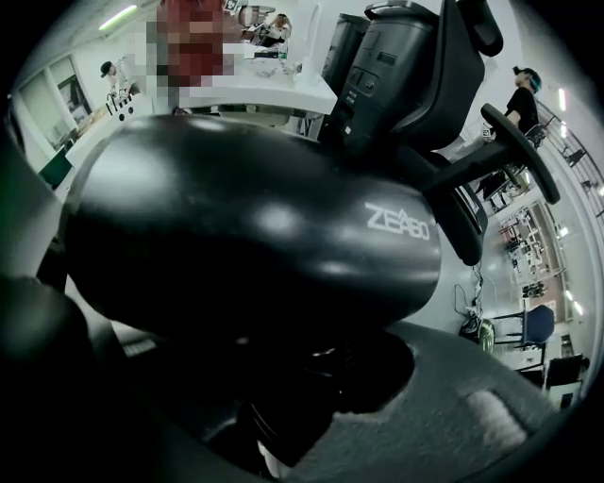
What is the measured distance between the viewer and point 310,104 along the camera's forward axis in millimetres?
310

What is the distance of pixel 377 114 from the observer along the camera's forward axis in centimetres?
52.3

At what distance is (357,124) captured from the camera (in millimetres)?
647

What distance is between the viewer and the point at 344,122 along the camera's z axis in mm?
730

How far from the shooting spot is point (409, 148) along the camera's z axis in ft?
1.241

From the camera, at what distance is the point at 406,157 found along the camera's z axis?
15.35 inches
